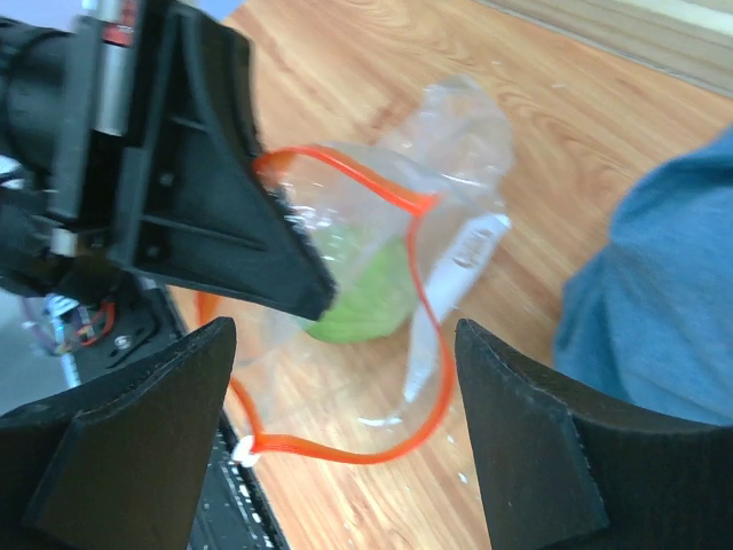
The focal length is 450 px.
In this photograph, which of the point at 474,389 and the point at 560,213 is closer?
the point at 474,389

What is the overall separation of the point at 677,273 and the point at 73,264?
0.48 meters

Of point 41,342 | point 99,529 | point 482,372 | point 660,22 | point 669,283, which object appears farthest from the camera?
point 41,342

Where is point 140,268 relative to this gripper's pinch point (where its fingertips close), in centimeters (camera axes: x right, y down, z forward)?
(-8.1, -2.1, 2.4)

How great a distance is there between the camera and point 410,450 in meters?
0.33

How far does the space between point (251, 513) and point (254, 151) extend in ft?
0.97

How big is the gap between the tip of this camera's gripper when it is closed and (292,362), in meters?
0.25

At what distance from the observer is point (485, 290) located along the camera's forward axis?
1.152 feet

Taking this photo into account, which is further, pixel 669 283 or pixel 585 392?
pixel 669 283

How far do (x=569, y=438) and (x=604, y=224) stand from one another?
0.32 metres

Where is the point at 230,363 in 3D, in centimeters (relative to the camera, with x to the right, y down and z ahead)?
(-4.3, 3.0, 14.4)

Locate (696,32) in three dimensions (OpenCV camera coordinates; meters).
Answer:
(0.241, -0.173, 0.319)

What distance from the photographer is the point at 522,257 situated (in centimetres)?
35.0

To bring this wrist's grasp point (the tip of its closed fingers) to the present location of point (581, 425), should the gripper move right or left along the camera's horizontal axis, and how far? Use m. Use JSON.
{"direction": "right", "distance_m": 0.039}

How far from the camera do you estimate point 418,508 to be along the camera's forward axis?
31.2cm

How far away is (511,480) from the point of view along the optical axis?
95 mm

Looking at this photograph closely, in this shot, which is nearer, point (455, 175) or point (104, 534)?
point (104, 534)

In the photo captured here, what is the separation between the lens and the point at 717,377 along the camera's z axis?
20.9 centimetres

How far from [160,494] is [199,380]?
0.03 m

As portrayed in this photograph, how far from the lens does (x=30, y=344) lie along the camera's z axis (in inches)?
19.86

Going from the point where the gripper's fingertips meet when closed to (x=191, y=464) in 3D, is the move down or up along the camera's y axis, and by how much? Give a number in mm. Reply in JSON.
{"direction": "down", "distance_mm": 29}

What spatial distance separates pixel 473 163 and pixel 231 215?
0.27 metres

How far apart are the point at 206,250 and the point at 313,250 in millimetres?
43

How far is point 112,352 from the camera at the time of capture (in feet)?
1.48

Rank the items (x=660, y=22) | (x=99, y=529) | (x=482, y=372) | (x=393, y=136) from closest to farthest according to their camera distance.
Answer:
(x=99, y=529) < (x=482, y=372) < (x=660, y=22) < (x=393, y=136)

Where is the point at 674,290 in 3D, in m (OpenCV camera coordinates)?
(0.149, 0.009, 0.211)

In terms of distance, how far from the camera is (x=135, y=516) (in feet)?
0.28
